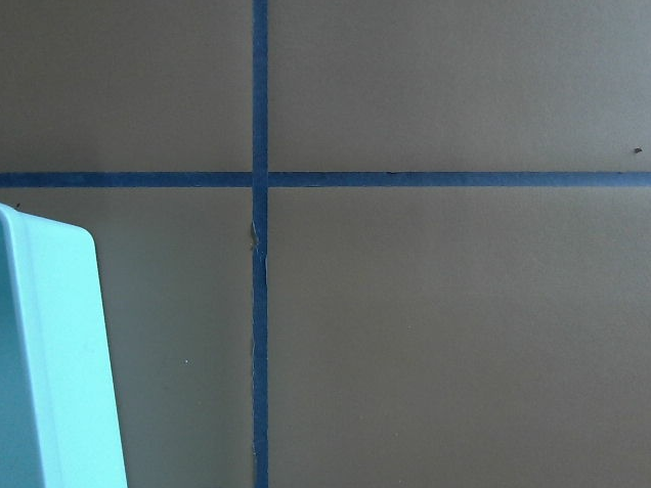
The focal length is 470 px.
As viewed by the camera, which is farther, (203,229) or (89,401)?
(203,229)

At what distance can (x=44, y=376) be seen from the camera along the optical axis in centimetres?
21.5

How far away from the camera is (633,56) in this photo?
0.319m

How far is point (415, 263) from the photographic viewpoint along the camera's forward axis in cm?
31.7

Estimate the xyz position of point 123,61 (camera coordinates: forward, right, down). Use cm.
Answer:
(30.9, -13.2, -11.9)

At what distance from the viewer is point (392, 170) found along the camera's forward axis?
31.6 cm

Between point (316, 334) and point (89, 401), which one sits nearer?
point (89, 401)

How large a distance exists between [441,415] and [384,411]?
0.039 m

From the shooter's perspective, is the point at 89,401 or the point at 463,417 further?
the point at 463,417

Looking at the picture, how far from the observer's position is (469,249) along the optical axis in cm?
31.8

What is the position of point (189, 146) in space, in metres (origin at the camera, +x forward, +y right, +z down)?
(0.312, -0.089, -0.064)

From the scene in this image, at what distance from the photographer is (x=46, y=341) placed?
0.220 m

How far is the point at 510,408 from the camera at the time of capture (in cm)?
32.1

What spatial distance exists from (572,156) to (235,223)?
23.1 centimetres

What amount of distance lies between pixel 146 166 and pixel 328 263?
0.444 feet

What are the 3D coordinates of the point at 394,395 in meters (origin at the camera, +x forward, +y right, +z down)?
(0.319, 0.046, 0.102)

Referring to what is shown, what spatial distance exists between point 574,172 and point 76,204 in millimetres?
333

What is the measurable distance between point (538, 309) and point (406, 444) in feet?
0.419

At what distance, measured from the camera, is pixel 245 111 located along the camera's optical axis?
1.025 ft

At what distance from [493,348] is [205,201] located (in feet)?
0.713

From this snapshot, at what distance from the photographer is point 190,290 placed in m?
0.314
